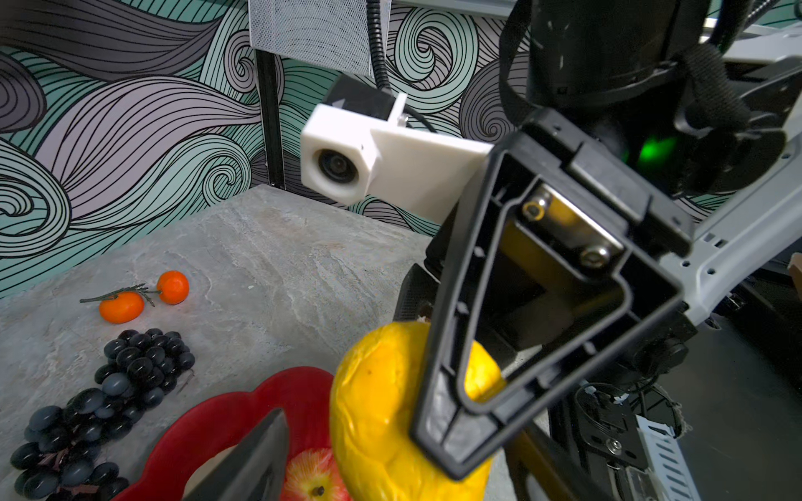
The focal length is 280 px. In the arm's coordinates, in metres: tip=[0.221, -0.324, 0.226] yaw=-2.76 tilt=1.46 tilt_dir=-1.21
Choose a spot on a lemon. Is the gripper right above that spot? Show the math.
Lemon: at (385, 468)
Where the gripper would land: (396, 414)
Offset right in the image: about -0.004 m
Offset up in the image: about -0.022 m
Image right, in the arm's axes = (cos(yaw), sin(yaw)) = (cos(-2.76), sin(-2.76)) = (-0.928, -0.372)
Image up, in the arm's axes = (-sin(yaw), cos(yaw)) = (0.372, -0.928)
Move = offset right * image right + offset up * image up = -0.004 * (-0.928, -0.372) + (-0.022) * (0.372, -0.928) = (-0.004, 0.022) m
New position = tip + move = (0.221, -0.324) + (-0.004, 0.022) = (0.217, -0.302) m
Distance to move = sqrt((-0.004)^2 + 0.022^2) = 0.022 m
Lined up (within 0.02 m)? 0.022 >= 0.02, so no
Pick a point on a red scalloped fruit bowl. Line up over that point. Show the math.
Red scalloped fruit bowl: at (221, 420)
Where the gripper would land: (396, 414)
Offset right in the image: about -0.142 m
Offset up in the image: about 0.087 m (measured in the arm's xy plane; from this camera angle, the point appears below the landing spot)
Image right, in the arm's axes = (cos(yaw), sin(yaw)) = (cos(-2.76), sin(-2.76)) = (-0.928, -0.372)
Image up, in the arm's axes = (-sin(yaw), cos(yaw)) = (0.372, -0.928)
Move = offset right * image right + offset up * image up = -0.142 * (-0.928, -0.372) + 0.087 * (0.372, -0.928) = (0.164, -0.028) m
New position = tip + move = (0.221, -0.324) + (0.164, -0.028) = (0.385, -0.352) m
Distance to move = sqrt(0.164^2 + (-0.028)^2) = 0.166 m
Lined up before the move (within 0.02 m)? 0.166 >= 0.02, so no
